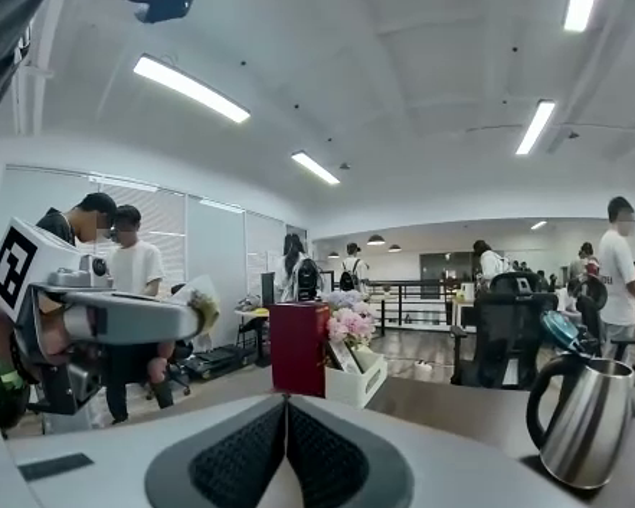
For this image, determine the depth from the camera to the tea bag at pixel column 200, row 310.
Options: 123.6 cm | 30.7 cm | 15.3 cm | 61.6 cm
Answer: 15.3 cm
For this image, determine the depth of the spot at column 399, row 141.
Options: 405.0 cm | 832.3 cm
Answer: 405.0 cm
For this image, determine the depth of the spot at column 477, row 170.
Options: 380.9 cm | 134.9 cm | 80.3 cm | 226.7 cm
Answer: 380.9 cm
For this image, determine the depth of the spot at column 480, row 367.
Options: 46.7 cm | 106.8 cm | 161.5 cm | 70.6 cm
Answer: 106.8 cm
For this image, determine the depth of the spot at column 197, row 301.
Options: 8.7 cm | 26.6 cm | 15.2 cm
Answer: 15.2 cm
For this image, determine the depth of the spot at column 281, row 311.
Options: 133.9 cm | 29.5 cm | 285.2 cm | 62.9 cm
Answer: 62.9 cm
